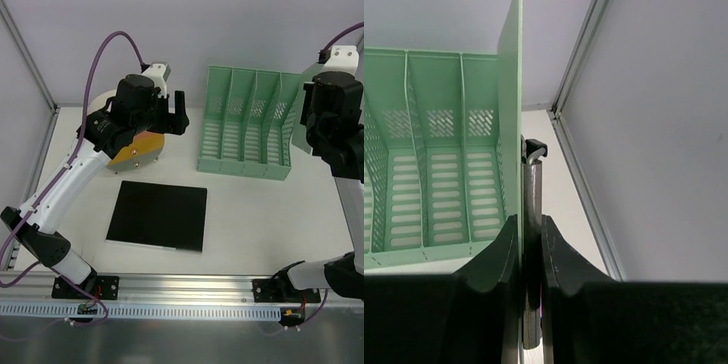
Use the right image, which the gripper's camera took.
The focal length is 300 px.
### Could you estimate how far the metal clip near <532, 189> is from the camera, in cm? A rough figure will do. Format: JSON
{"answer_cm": 12}

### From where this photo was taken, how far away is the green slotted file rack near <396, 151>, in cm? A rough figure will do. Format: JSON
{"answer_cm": 64}

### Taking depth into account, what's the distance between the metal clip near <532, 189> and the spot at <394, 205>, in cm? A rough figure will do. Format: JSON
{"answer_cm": 56}

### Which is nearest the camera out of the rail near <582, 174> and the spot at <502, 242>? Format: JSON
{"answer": "spot at <502, 242>"}

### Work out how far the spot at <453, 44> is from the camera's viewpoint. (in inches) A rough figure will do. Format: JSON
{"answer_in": 23}

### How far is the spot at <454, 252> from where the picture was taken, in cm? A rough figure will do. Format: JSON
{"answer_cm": 53}

